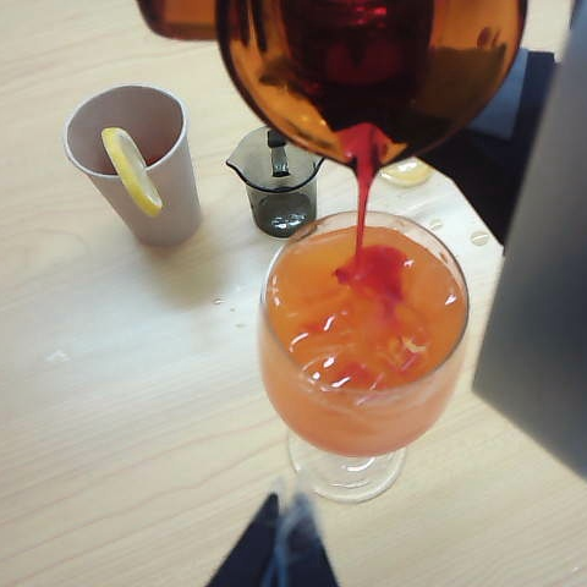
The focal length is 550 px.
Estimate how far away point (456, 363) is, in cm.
16.7
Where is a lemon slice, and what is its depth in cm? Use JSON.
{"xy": [127, 162], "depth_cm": 29.9}
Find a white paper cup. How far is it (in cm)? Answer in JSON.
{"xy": [149, 113], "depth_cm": 37.0}
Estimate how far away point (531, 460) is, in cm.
34.3
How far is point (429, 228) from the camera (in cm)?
42.2
